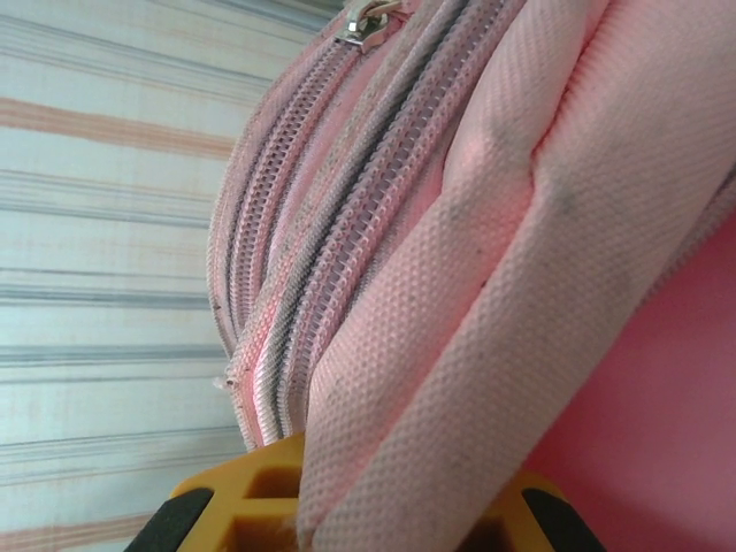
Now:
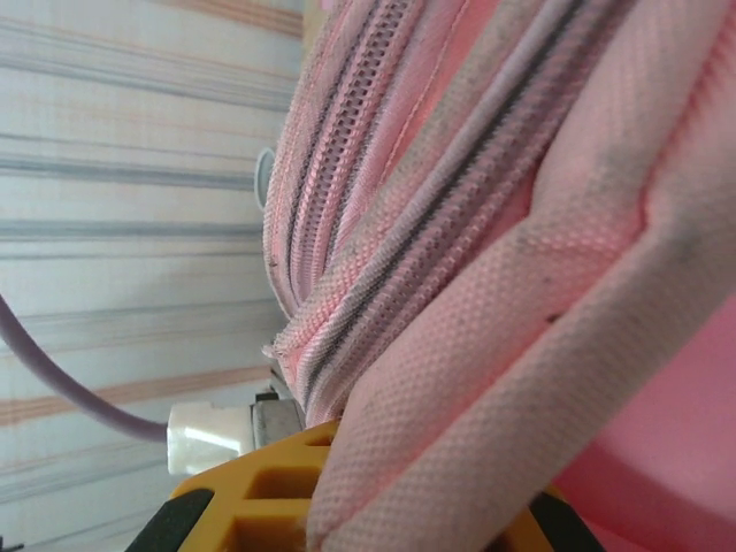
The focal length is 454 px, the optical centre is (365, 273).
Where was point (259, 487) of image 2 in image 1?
on the gripper
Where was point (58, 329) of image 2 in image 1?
[107, 450]
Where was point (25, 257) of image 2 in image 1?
[87, 379]
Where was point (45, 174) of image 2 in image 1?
[113, 304]
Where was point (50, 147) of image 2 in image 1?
[119, 281]
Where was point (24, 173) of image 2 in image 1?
[96, 303]
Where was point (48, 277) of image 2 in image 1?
[105, 399]
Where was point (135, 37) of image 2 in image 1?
[198, 187]
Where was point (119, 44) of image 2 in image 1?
[184, 193]
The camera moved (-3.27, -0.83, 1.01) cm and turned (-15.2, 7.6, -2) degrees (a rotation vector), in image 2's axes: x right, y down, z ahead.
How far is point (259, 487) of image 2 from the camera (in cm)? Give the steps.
Same point in image 1: it moves with the camera, so can't triangulate
Estimated depth ≈ 6.8 cm
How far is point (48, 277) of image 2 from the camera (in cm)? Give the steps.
Same point in image 1: (105, 399)
Lens distortion: small
Without the rotation = (105, 399) rotated by (15.2, -7.6, 2) degrees = (27, 270)
Parallax in x = 27 - 48 = -21 px
Pixels from centre = 27 - 365 = -338 px
Depth = (focal length · move right - pixels from centre · move ahead) / parallax = (454 · (-3.27) - (-338) · 1.01) / (-21) = (-1484.58 - (-341.38)) / (-21) = -1143.2 / (-21) = 54.4 cm
